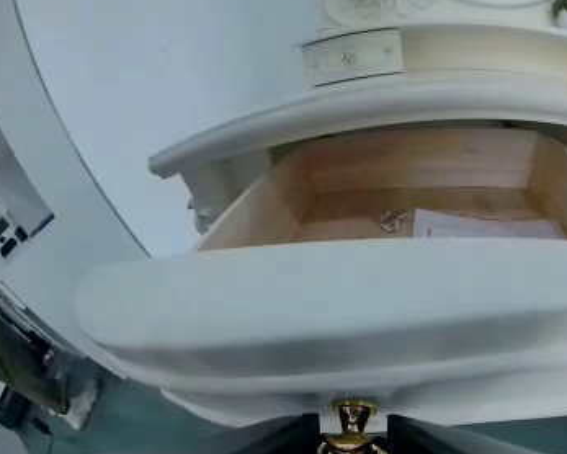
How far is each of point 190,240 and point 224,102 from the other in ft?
2.039

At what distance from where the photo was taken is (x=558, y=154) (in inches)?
6.26

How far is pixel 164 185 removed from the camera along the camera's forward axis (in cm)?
97.8

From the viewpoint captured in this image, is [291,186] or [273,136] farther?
[291,186]

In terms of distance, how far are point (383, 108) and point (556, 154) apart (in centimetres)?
19.9

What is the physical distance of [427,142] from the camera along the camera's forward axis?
0.872 feet

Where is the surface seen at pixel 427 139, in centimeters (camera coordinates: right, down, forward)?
(16.3, -11.4, 26.5)

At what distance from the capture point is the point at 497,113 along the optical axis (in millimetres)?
146

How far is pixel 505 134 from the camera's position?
219 millimetres

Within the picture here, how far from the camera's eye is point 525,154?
0.215 m

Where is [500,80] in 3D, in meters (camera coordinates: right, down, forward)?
(0.155, -0.129, 0.140)

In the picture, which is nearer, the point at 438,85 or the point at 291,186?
the point at 438,85

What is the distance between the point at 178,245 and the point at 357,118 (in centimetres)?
113.6

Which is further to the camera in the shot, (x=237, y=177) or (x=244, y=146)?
(x=237, y=177)

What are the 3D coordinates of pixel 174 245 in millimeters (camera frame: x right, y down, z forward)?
(-517, 72, 1187)

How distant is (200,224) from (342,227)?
204mm

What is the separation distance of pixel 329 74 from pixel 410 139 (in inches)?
9.59

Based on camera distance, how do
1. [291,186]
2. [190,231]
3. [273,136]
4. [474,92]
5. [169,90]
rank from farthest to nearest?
[190,231] > [169,90] > [291,186] > [273,136] > [474,92]

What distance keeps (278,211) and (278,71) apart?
1.621 feet

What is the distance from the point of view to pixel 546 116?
0.126 metres

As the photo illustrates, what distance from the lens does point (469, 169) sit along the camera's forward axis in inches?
9.96

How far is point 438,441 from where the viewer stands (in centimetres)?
4.9

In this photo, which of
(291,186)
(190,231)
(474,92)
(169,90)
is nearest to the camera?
(474,92)
